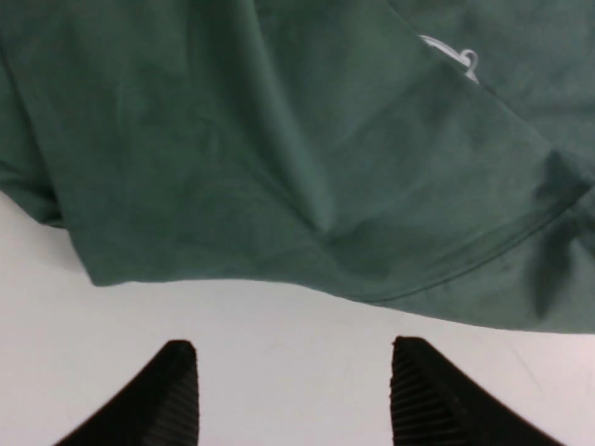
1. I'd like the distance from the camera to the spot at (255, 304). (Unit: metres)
Depth: 0.272 metres.
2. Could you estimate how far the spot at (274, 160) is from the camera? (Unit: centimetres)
Roughly 26.3 centimetres from the viewpoint.
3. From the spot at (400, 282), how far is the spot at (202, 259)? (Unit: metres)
I get 0.096 metres.
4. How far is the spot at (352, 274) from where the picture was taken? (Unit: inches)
About 10.7 inches from the camera.
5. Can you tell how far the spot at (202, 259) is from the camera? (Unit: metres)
About 0.261 metres from the camera.
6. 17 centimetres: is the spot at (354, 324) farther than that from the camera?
Yes.
